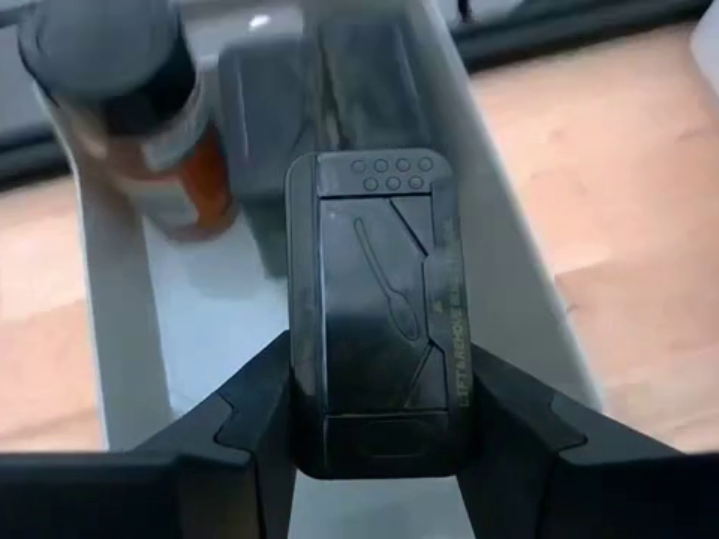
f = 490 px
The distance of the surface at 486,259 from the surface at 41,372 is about 0.188 metres.
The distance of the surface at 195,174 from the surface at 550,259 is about 0.159 metres.
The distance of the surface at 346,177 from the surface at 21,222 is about 0.207 metres.
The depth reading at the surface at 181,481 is 0.037 metres.
